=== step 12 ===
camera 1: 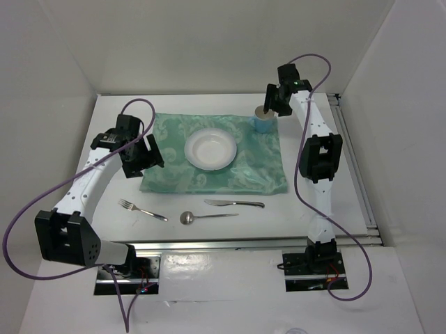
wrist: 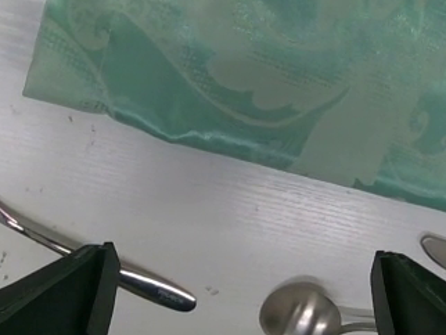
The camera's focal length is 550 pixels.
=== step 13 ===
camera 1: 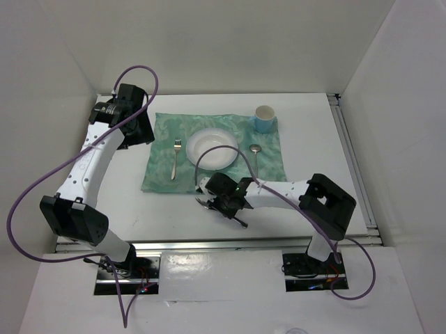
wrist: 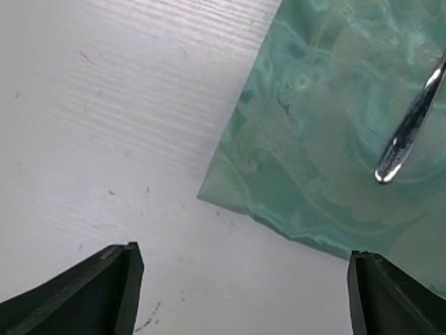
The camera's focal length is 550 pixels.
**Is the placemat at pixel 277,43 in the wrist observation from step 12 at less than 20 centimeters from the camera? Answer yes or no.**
no

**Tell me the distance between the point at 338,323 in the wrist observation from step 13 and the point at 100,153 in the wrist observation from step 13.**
21.1 centimeters

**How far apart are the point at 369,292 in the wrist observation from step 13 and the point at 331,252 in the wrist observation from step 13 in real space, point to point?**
24.9 centimeters

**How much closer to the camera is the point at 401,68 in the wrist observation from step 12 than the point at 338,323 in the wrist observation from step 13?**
11.4 centimeters

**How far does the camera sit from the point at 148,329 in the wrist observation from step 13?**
41.3 centimeters

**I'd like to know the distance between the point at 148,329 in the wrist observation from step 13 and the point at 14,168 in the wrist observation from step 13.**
15.3 centimeters

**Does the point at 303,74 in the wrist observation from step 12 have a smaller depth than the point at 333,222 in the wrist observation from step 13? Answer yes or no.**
yes

